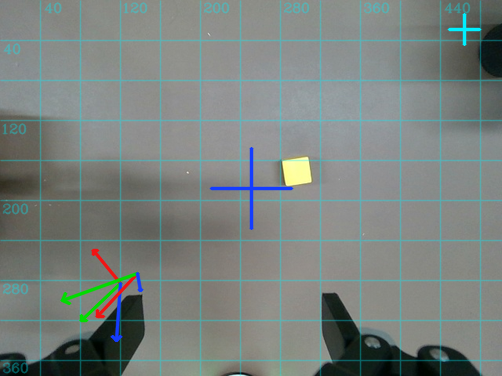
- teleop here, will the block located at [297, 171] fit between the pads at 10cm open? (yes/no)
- yes
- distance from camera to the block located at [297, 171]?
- 57.3cm
